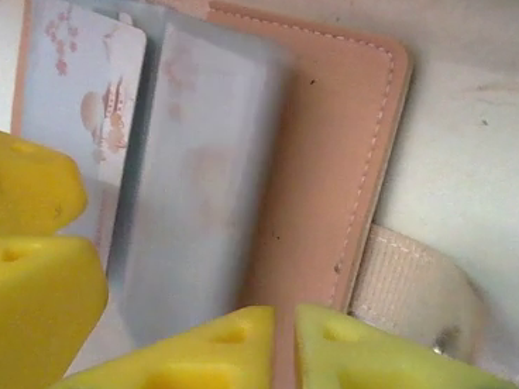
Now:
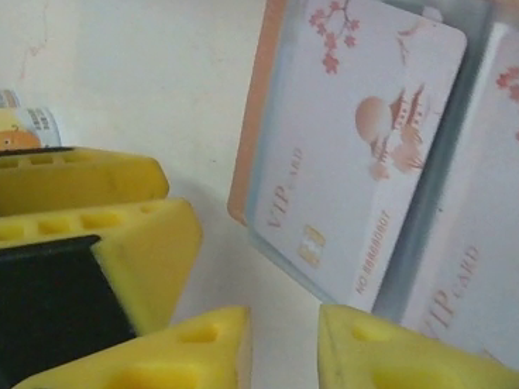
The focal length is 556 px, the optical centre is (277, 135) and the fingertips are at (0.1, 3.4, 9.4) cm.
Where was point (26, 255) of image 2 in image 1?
out of view
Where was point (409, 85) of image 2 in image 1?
[113, 78]
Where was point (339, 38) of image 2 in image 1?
[65, 45]
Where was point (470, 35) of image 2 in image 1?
[151, 34]
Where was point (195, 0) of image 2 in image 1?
out of view
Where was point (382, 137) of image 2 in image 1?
[99, 125]
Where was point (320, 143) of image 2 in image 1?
[59, 137]
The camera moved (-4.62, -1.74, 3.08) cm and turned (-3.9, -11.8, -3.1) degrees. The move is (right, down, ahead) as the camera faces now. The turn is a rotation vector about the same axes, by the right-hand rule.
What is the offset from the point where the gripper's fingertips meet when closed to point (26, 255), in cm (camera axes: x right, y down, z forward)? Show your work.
Match in image 1: out of view, so can't triangulate
Estimated depth ≈ 12.4 cm
Right of the camera = (x − centre x) × depth / focal length = (26 − 277) × 12.4 / 556 = -5.6 cm
Down from the camera = (y − centre y) × depth / focal length = (255 − 135) × 12.4 / 556 = 2.7 cm
From the fingertips = (right, down, depth) − fingertips = (-5.6, 2.7, 12.4) − (0.1, 3.4, 9.4) = (-5.7, -0.7, 3.0) cm
Is that point where the fingertips would close? no
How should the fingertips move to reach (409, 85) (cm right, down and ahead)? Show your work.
Match in image 1: (113, 78)
Lens distortion: small
Corrected for the turn = (113, 78) rotated by (3.9, 11.8, 3.1) degrees = (235, 37)
Parallax in x = 235 − 409 = -174 px
Pixels from centre = 235 − 277 = -42 px
Depth = (focal length × move right − pixels from centre × move ahead) / parallax = (556 × (-4.62) − (-42) × 3.08) / (-174) = (-2568.72 − (-129.36)) / (-174) = -2439.36 / (-174) = 14.0 cm
Right of the camera = (x − centre x) × depth / focal length = (409 − 277) × 14.0 / 556 = 3.3 cm
Down from the camera = (y − centre y) × depth / focal length = (85 − 135) × 14.0 / 556 = -1.3 cm
From the fingertips = (right, down, depth) − fingertips = (3.3, -1.3, 14.0) − (0.1, 3.4, 9.4) = (3.2, -4.7, 4.6) cm
Is that point where the fingertips would close? no
